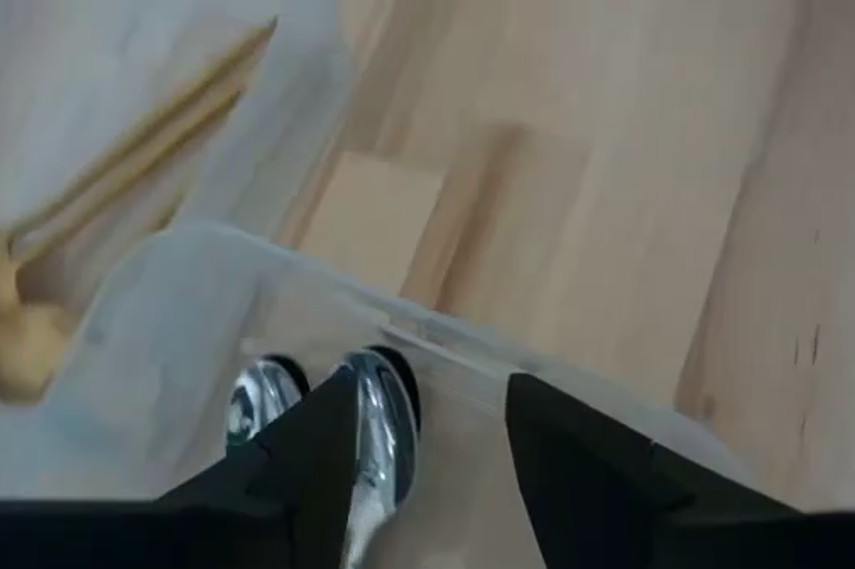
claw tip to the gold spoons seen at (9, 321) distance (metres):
0.173
